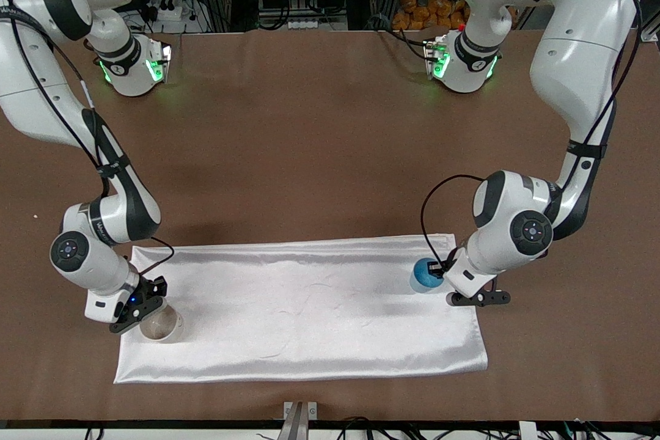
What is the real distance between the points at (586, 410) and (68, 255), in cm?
116.5
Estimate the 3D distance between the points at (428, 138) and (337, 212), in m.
0.365
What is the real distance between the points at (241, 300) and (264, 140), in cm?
48.2
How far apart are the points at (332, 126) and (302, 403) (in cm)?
77.2
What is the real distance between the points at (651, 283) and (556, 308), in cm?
26.5
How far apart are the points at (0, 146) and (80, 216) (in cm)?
74.7
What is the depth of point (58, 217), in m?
1.147
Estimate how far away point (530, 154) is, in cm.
118.3
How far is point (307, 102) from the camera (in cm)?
123.8
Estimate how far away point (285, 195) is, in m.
1.148
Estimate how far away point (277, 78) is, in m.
1.278
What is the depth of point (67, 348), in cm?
101.7
